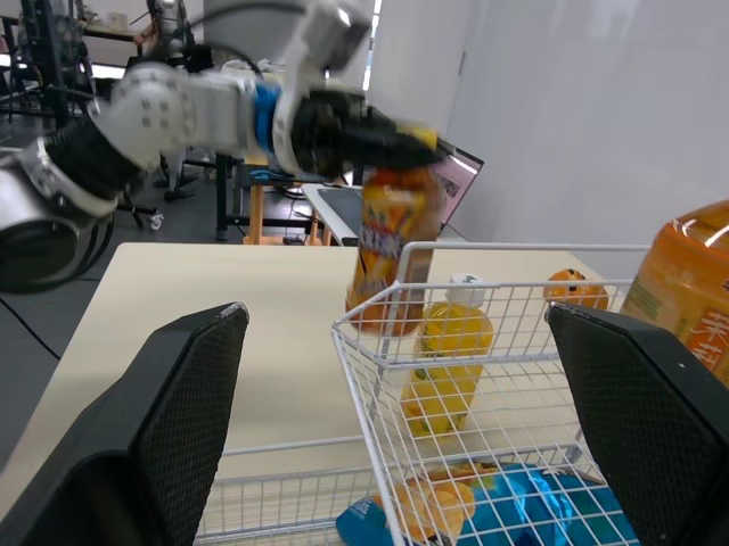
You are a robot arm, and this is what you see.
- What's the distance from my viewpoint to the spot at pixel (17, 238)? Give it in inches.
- Roughly 11.9 inches.
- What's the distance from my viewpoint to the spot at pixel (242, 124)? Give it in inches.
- Roughly 13.4 inches.
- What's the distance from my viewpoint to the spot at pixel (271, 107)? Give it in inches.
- Roughly 13.1 inches.
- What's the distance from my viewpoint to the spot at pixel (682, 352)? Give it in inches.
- Roughly 2.8 inches.
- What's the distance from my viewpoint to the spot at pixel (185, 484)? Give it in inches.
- Roughly 2.6 inches.
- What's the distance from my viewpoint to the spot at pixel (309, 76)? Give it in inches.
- Roughly 12.5 inches.
